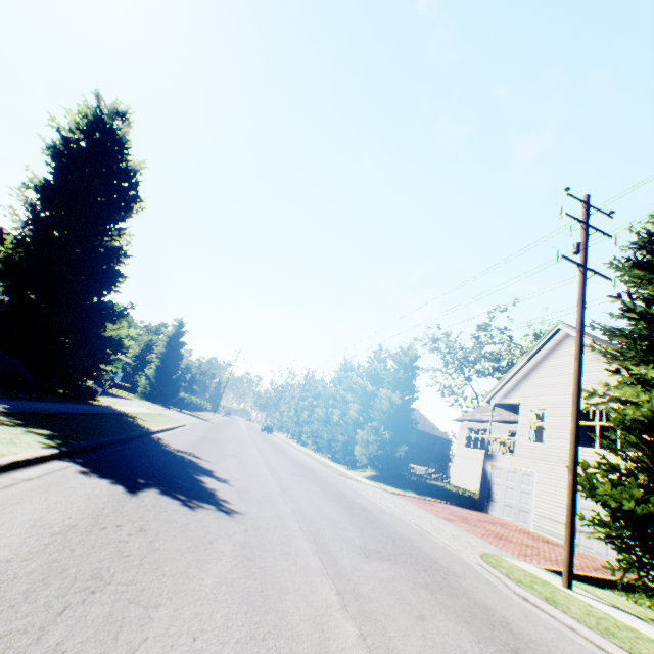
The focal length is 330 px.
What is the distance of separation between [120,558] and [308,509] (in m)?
5.24

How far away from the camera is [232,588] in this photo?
10.5ft

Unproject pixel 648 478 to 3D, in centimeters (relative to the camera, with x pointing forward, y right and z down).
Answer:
(901, 885, 418)

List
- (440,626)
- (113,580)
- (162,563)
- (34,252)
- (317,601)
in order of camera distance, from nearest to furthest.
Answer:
(113,580) < (162,563) < (317,601) < (440,626) < (34,252)

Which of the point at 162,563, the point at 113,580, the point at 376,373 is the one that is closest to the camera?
the point at 113,580

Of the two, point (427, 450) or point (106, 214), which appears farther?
point (427, 450)

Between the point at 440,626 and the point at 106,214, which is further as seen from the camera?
the point at 106,214

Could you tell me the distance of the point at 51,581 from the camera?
2480 millimetres

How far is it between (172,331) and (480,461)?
3482 cm

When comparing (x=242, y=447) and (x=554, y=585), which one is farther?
(x=242, y=447)

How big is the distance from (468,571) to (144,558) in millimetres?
6429

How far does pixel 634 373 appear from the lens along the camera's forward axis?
29.4ft

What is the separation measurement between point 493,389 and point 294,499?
18176 millimetres

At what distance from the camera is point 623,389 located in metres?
8.16

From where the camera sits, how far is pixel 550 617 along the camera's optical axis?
218 inches

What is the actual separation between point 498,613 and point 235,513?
14.2 ft

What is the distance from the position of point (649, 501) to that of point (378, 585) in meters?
7.77

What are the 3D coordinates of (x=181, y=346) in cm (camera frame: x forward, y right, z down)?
(3931, -1751, 240)

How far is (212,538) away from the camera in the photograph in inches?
167

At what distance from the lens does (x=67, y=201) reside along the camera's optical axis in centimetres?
1485

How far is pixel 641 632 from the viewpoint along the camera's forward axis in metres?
5.98

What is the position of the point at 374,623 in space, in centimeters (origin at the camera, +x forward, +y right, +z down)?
(339, 49, 308)

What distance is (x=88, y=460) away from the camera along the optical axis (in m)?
6.02
